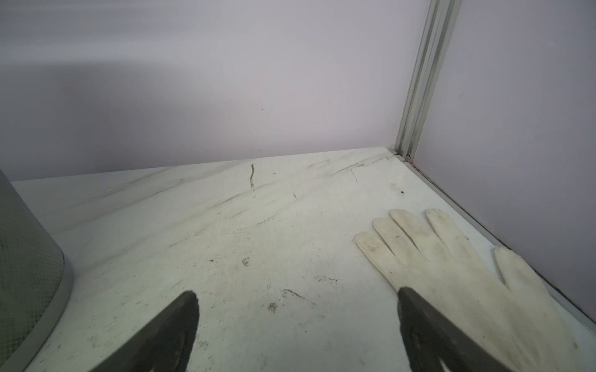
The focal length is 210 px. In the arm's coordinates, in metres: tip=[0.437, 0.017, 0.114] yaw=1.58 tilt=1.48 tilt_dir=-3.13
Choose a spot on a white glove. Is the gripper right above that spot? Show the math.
White glove: pixel (452, 273)
Going straight down, the gripper lands: below the picture
Offset right in the picture ≈ 0.156 m
Offset up in the picture ≈ 0.076 m
Picture right, in the arm's axes = (cos(yaw), sin(yaw)) = (cos(1.58), sin(1.58)) = (-0.009, 1.000)
Picture up, in the arm's axes = (-sin(yaw), cos(yaw)) = (-1.000, -0.009)
Move = offset right × picture right + offset up × picture up = 0.156 × (-0.009, 1.000) + 0.076 × (-1.000, -0.009) = (-0.077, 0.155) m
New position = tip + move = (0.437, 0.017) + (-0.077, 0.155) = (0.360, 0.172) m
Distance to move = √((-0.077)² + 0.155²) = 0.173 m
Lined up (within 0.02 m)? 0.173 ≥ 0.02, so no
